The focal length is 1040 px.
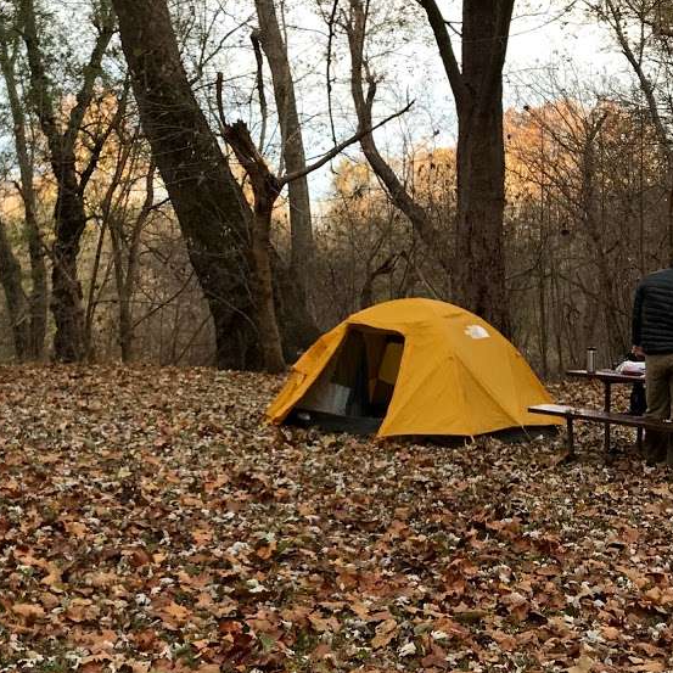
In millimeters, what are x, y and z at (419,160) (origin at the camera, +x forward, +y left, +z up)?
(26580, -2106, 4525)

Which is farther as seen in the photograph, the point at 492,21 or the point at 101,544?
the point at 492,21

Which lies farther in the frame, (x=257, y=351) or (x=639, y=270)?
(x=639, y=270)

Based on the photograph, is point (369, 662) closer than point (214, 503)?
Yes

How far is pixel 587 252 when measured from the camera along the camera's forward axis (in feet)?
82.2

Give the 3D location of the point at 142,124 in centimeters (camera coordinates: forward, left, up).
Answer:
(1765, 337, 369)

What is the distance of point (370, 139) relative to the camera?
60.1 ft

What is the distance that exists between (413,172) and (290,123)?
26.4 feet

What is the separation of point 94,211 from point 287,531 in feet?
39.8

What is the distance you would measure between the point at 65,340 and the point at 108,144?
369cm

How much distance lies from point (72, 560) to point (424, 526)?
2.75 meters

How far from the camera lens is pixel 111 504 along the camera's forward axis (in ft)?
27.3

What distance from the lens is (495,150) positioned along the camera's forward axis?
547 inches

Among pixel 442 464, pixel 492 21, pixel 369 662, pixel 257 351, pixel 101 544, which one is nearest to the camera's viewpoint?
pixel 369 662

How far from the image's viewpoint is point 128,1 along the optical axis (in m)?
17.4

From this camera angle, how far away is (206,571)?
7.05m

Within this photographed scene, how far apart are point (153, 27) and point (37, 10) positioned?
7.01 ft

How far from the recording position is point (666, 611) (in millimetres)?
6788

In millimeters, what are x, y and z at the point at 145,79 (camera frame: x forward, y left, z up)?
(17532, 3313, 4458)

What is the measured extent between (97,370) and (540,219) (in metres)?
13.2

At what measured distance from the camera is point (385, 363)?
12.8 meters

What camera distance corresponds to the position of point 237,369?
18.5m

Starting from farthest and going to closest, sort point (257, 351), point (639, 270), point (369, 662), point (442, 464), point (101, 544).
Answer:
point (639, 270) → point (257, 351) → point (442, 464) → point (101, 544) → point (369, 662)
